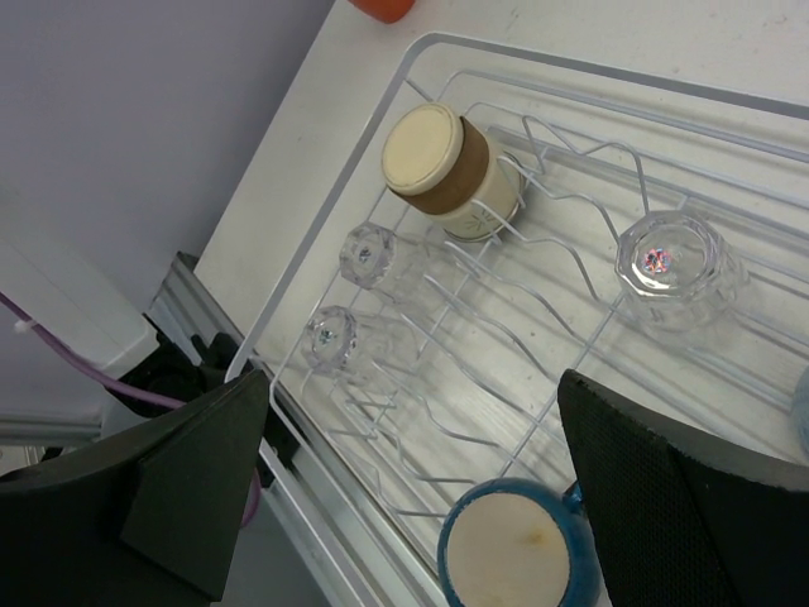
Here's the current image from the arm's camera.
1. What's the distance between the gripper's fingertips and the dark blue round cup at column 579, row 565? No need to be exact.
150 mm
